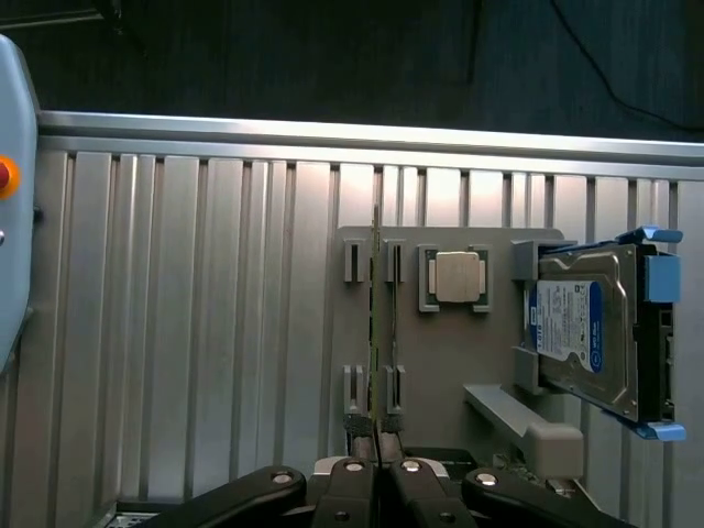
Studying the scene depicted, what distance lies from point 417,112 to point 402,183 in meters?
0.953

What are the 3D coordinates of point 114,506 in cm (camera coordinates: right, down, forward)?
(-20.5, 20.6, 37.1)

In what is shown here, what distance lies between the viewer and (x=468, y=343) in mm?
386

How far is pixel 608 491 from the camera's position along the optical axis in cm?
39.4

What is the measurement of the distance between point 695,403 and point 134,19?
1527mm

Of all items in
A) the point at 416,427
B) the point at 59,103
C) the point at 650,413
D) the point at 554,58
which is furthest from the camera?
the point at 554,58

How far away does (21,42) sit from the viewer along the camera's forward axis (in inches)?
47.97

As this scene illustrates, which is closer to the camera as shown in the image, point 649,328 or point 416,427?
point 649,328

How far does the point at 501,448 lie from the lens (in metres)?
0.384

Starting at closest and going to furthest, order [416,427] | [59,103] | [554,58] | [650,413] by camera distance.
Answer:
1. [650,413]
2. [416,427]
3. [59,103]
4. [554,58]

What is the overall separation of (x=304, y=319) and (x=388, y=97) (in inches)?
40.89

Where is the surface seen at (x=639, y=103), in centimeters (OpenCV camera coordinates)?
(87.7, -50.2, 130.2)

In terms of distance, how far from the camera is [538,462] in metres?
0.250

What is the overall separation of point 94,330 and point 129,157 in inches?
6.23

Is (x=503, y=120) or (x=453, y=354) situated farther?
(x=503, y=120)

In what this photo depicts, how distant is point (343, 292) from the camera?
1.270 ft

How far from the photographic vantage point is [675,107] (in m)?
1.308

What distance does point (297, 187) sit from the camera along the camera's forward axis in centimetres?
39.3

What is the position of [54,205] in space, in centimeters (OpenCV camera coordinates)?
(-26.7, -5.7, 38.5)

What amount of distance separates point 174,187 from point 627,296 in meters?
0.361

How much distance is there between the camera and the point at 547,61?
50.76 inches

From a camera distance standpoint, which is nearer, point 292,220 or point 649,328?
point 649,328

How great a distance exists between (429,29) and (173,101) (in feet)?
2.553
